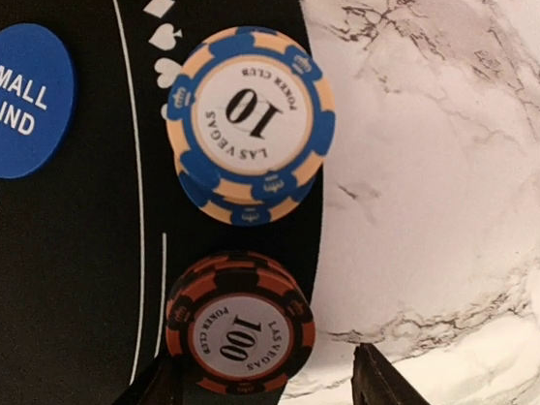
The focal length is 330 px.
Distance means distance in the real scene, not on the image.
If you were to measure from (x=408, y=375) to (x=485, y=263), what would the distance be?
0.054m

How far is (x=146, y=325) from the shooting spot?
0.318 feet

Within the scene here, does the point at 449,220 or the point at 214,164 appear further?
the point at 449,220

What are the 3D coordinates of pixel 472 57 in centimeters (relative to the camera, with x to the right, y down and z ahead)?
(7.4, -5.2, 9.9)

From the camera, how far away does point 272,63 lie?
0.073 m

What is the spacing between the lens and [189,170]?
7.5cm

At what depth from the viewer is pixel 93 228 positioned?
0.090 metres

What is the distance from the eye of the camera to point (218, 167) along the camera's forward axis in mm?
75

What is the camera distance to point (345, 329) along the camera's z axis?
10.8cm

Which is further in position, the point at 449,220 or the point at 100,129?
the point at 449,220

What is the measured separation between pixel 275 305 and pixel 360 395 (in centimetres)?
4.3

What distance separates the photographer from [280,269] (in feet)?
0.293

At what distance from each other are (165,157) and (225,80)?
30 millimetres

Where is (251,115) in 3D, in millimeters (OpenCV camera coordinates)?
(-4, -20, 75)

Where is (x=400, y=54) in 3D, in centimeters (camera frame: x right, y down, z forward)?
(4.2, -4.8, 9.6)

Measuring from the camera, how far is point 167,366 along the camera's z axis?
8.3 cm

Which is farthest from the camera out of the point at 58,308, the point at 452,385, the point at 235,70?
the point at 452,385

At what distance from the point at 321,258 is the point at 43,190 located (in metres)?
0.090

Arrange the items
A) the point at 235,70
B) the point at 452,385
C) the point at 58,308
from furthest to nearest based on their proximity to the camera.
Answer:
the point at 452,385 > the point at 58,308 > the point at 235,70

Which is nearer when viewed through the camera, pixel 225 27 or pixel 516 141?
pixel 225 27

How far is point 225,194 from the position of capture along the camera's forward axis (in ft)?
0.250

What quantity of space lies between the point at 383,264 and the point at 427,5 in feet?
0.299

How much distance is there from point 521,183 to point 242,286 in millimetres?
116
